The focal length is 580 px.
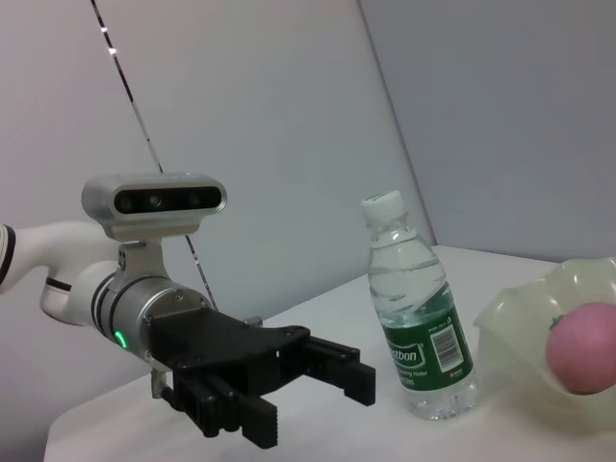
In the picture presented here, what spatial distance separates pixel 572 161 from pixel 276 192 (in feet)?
1.29

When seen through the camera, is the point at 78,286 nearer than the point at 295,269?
Yes

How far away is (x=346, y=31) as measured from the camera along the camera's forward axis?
0.85 metres

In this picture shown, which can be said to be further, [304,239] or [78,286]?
[304,239]

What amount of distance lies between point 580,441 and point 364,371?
0.17 meters

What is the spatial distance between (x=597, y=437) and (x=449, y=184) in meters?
0.49

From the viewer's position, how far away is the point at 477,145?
28.89 inches

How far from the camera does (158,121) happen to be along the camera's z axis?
0.78 meters

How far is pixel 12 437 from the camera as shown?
0.74 metres

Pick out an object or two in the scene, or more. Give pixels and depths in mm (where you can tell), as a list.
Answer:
- pale green fruit plate [514,321]: 481 mm
- water bottle [418,318]
- pink peach [584,348]: 397 mm

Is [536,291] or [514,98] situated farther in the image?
[514,98]

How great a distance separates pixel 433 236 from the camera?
2.999ft

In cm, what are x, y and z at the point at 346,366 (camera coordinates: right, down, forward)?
(1.7, 7.3, 31.8)

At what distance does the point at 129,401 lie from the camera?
27.58 inches

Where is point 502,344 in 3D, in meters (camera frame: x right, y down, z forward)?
(0.146, 0.087, 0.455)

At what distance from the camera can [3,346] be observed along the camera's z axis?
73.4 centimetres

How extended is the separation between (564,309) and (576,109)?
0.21 metres

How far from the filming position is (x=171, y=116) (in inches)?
30.82
